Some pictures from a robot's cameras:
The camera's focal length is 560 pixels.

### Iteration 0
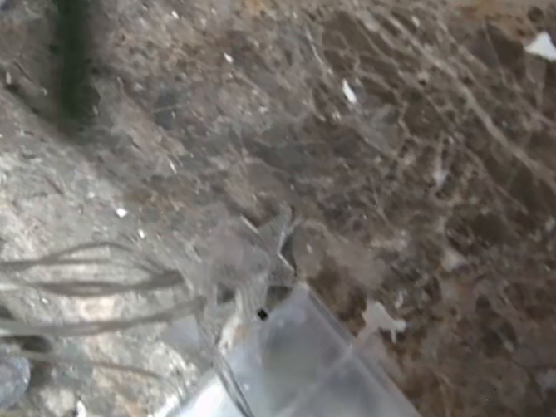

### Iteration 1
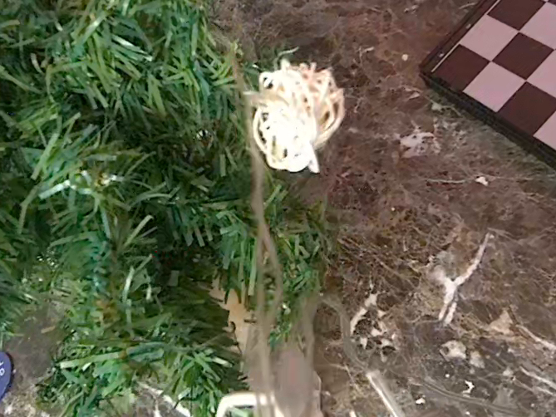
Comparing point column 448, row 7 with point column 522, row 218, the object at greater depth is point column 448, row 7.
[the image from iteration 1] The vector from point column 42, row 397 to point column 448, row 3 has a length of 446 millimeters.
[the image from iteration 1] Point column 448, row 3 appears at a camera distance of 511 millimeters.
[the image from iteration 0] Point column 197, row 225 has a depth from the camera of 160 millimeters.
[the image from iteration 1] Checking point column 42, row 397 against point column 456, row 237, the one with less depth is point column 42, row 397.
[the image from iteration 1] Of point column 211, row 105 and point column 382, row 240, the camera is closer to point column 211, row 105.
